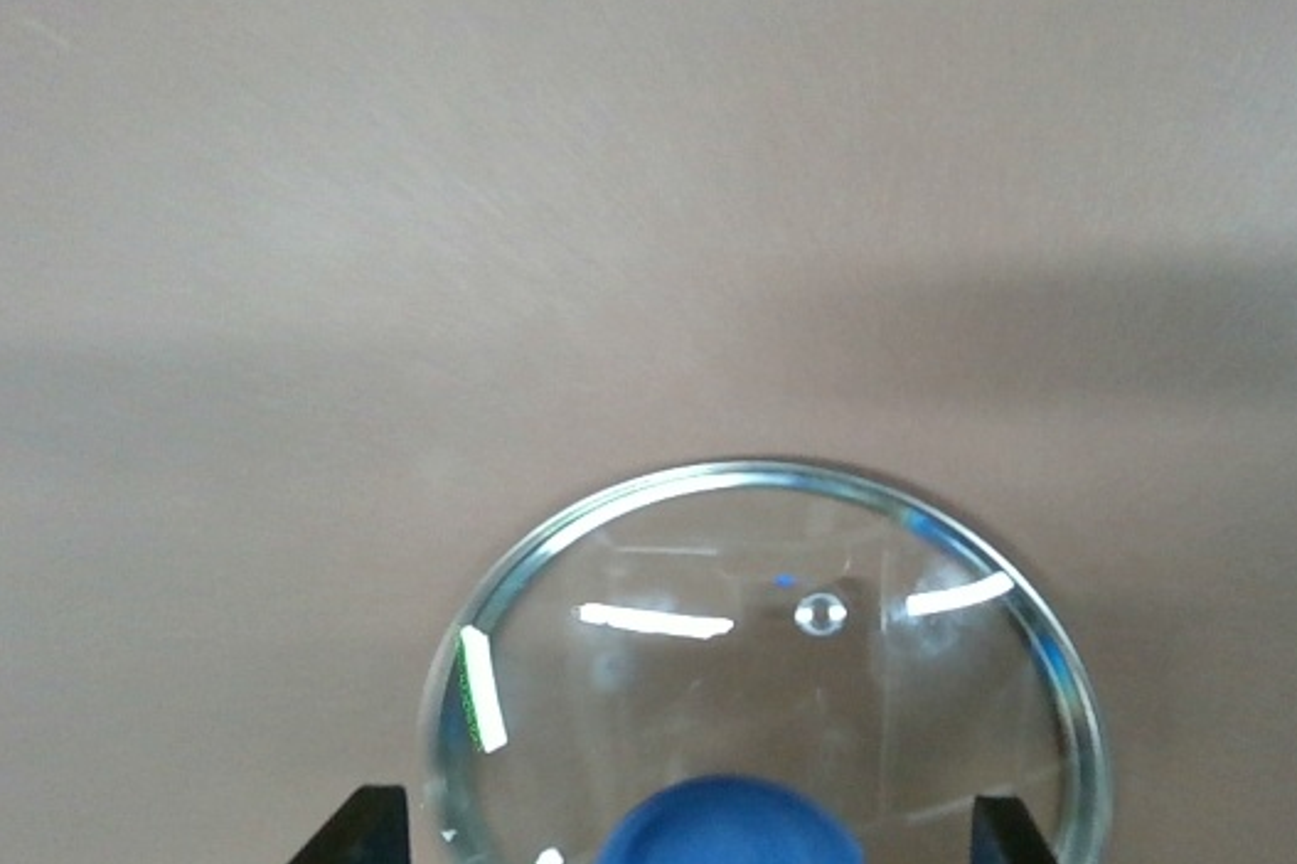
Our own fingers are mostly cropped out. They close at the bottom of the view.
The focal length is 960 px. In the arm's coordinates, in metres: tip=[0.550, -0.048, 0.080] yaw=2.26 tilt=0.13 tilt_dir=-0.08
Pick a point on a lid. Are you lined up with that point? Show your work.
Lid: pixel (724, 705)
Going straight down, the gripper lands at: (708, 785)
Offset right in the picture ~ -0.004 m
Offset up in the picture ~ -0.007 m (measured in the arm's xy plane; from this camera angle, the point appears above the landing spot)
Picture right, in the arm's axes = (cos(yaw), sin(yaw)) = (cos(2.26), sin(2.26)) = (-0.636, 0.772)
Picture up, in the arm's axes = (-sin(yaw), cos(yaw)) = (-0.772, -0.636)
Move = offset right * picture right + offset up * picture up = -0.004 * (-0.636, 0.772) + (-0.007) * (-0.772, -0.636) = (0.008, 0.001) m
New position = tip + move = (0.550, -0.048) + (0.008, 0.001) = (0.558, -0.047) m
Length of the move = sqrt(0.008**2 + 0.001**2) = 0.008 m
Lined up (within 0.02 m)? 0.008 < 0.02, so yes
